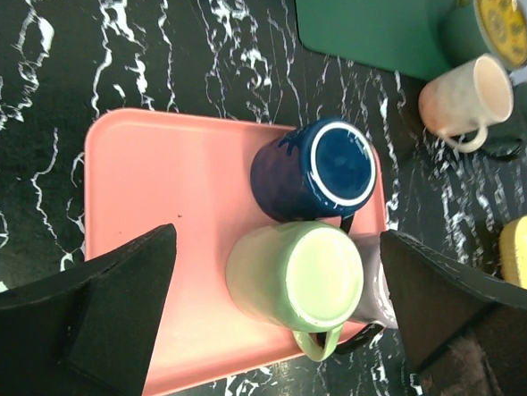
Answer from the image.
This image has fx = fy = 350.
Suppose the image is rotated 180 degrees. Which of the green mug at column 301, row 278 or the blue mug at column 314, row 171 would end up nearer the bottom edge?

the blue mug

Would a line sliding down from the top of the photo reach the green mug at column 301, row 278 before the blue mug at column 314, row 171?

no

